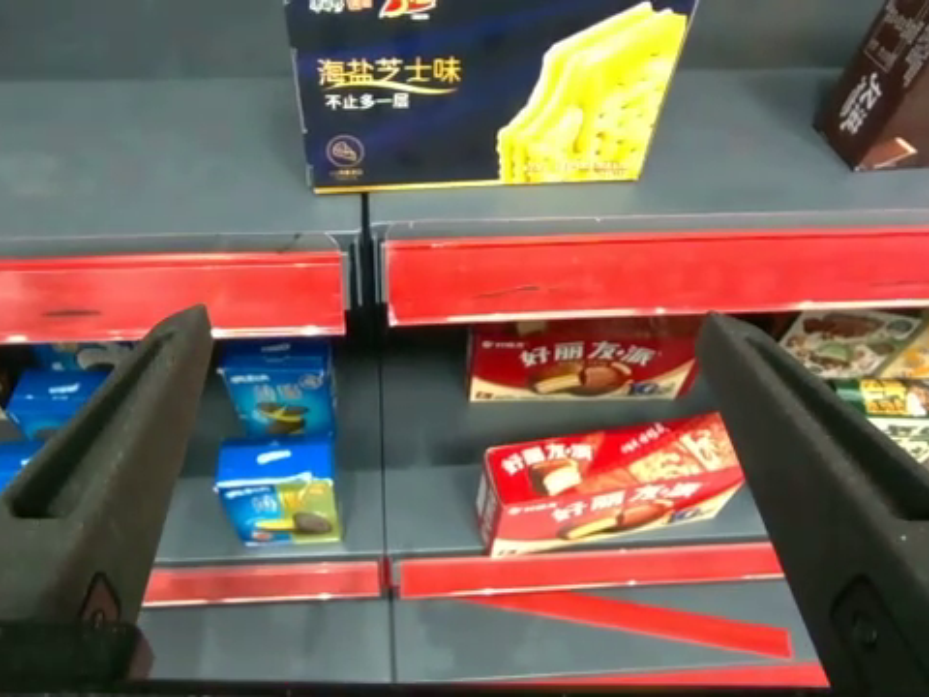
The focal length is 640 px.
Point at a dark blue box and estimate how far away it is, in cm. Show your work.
Position in the image: (486, 88)
Endpoints: (299, 96), (664, 96)
Apparent span = 664 - 299 = 365 px
Actual span ≈ 16.4 cm
Distance from the camera = focal length × actual span / apparent span = 640 × 16.4 / 365 = 28.8 cm
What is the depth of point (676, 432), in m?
0.607
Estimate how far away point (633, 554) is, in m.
0.633
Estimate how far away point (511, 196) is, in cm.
32.2
